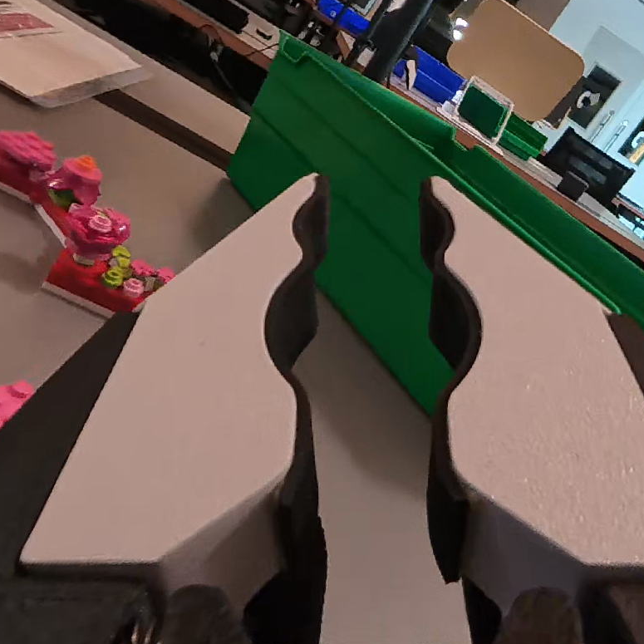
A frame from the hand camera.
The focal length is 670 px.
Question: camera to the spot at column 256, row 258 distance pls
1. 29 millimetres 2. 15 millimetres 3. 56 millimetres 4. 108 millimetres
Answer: 4.

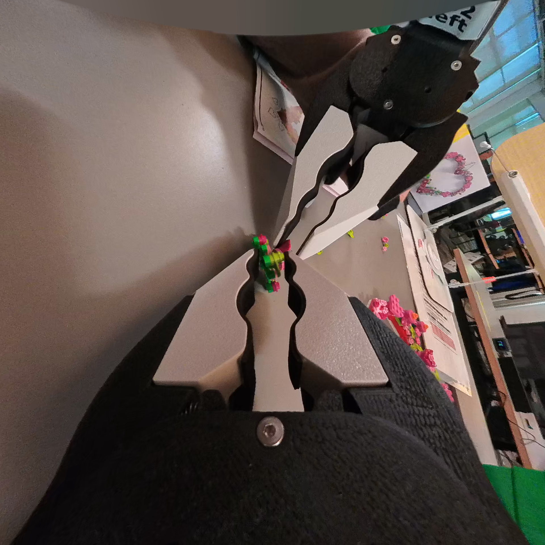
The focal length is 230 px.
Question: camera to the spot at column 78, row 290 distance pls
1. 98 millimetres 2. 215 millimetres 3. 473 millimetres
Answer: 1.

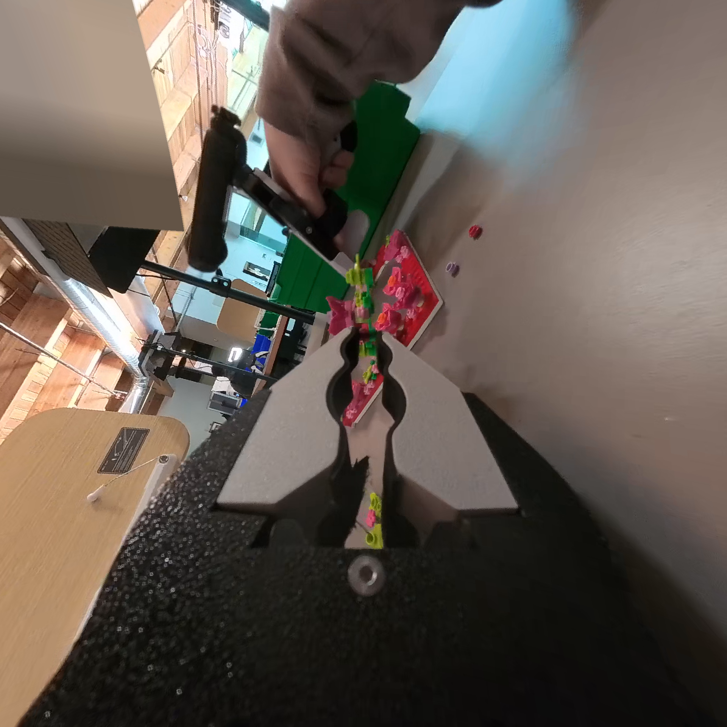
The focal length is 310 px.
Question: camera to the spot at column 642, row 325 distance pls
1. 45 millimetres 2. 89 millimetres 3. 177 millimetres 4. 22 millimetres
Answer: 2.

